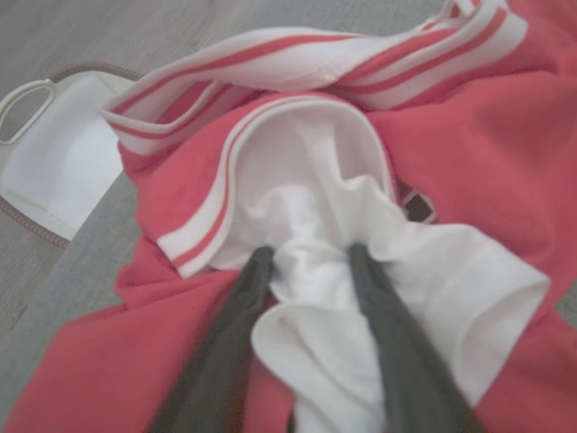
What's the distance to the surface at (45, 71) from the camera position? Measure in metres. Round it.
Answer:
0.67
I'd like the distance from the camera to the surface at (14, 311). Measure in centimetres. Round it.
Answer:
50
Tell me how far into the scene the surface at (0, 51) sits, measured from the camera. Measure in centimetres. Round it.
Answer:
70
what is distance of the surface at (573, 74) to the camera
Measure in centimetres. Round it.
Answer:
9
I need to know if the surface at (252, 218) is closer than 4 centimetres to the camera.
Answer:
No
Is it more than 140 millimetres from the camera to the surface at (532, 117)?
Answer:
No
